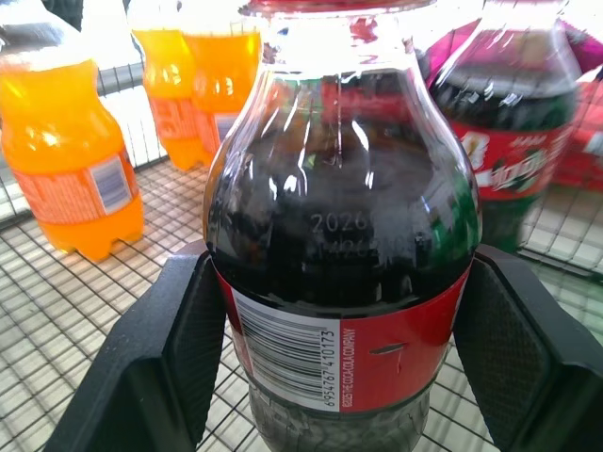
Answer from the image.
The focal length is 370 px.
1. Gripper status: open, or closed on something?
The gripper is closed around a bottle.
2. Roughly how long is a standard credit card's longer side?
A standard credit card is about 8.6 cm long.
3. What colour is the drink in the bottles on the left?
Bright orange
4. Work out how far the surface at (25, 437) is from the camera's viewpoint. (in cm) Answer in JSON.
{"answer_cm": 15.2}
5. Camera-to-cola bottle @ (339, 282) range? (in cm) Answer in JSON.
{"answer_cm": 6.2}
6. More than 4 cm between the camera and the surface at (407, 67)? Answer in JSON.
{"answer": true}
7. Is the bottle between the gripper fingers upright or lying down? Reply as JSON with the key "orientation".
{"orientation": "upright"}
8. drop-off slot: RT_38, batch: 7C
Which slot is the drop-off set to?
The drop-off slot is RT_38.
